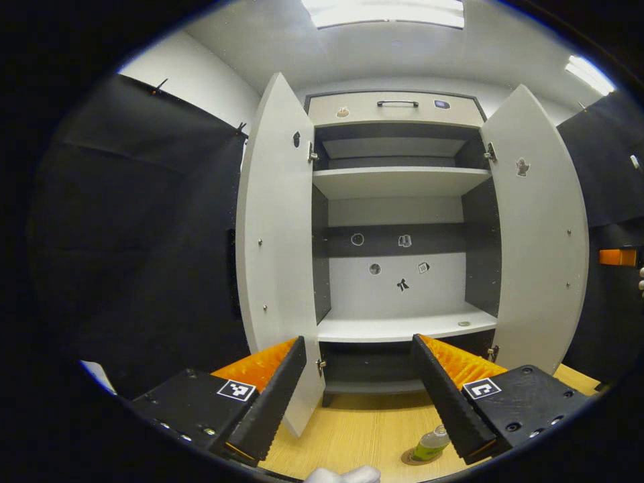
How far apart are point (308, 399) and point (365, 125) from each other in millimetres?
741

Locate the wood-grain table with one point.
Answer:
(359, 429)

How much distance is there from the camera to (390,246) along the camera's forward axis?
66.3 cm

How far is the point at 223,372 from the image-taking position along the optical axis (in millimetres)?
88

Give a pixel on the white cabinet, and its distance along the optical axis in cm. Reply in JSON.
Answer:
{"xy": [400, 182], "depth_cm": 52.6}

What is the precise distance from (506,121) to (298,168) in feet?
1.520

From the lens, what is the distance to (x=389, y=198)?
26.58 inches

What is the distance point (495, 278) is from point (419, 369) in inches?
18.46

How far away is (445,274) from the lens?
0.620m

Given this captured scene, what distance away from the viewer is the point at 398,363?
1.764ft

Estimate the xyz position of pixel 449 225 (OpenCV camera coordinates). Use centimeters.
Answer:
(42.5, -6.5, 62.6)

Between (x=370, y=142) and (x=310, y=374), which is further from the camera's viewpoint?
(x=370, y=142)

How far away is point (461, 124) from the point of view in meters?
0.389

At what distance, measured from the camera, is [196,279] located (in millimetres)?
809

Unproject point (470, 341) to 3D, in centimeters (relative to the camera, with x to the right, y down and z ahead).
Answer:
(45.0, 36.5, 48.3)

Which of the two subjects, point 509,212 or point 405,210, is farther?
point 405,210

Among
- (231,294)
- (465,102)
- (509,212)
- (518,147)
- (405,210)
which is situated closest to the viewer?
(518,147)

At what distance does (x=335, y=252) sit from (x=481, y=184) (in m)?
0.514

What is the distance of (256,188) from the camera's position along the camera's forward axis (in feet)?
0.866
